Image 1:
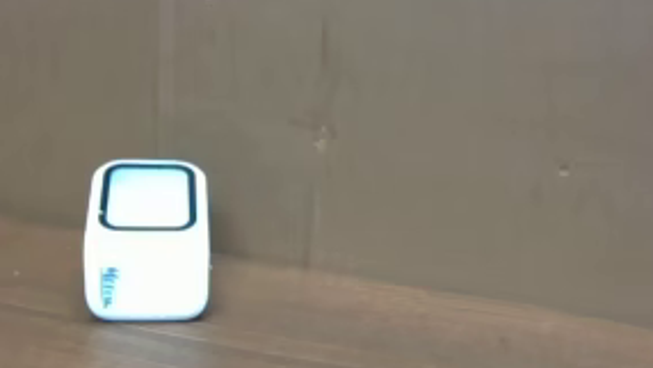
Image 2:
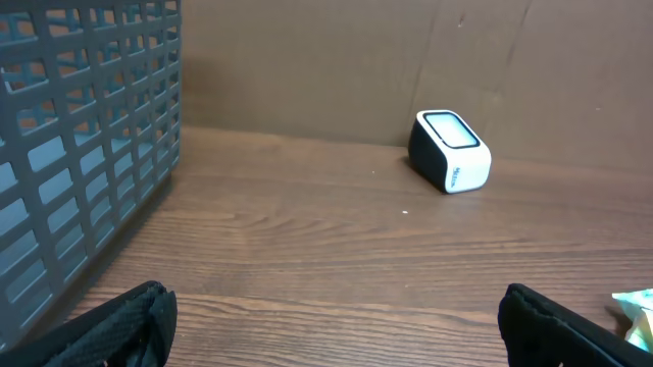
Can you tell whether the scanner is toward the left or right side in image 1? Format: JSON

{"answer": "left"}

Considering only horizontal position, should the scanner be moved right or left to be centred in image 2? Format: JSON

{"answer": "left"}

